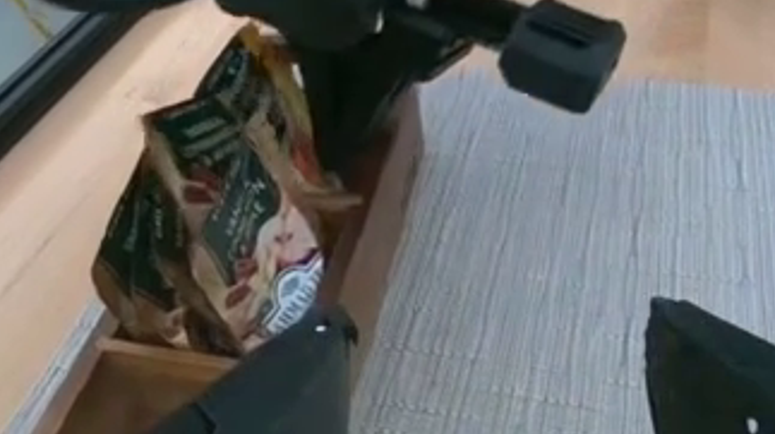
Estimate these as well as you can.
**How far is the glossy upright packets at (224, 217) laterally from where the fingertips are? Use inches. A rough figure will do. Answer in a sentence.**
Measured sideways from the fingers, the position of the glossy upright packets at (224, 217) is 3 in to the left.

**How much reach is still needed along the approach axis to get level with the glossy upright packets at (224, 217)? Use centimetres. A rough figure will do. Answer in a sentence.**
Moving straight along its axis, the tool tip reaches the level of the glossy upright packets at (224, 217) after 13 cm.

